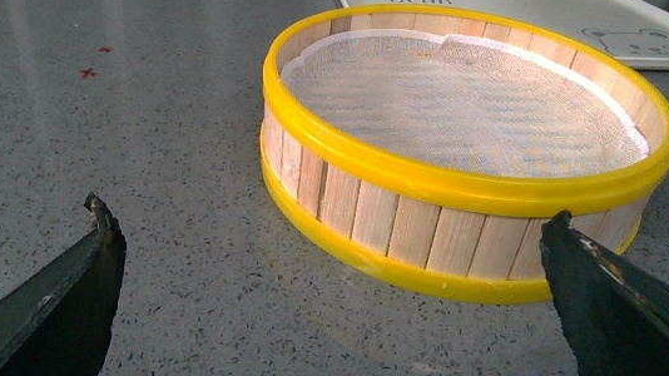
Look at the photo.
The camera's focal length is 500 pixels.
The distance between the lens and the yellow-rimmed steamer basket at (x=432, y=228) is 20.9 cm.
The side of the gripper that the yellow-rimmed steamer basket at (x=432, y=228) is on is the right.
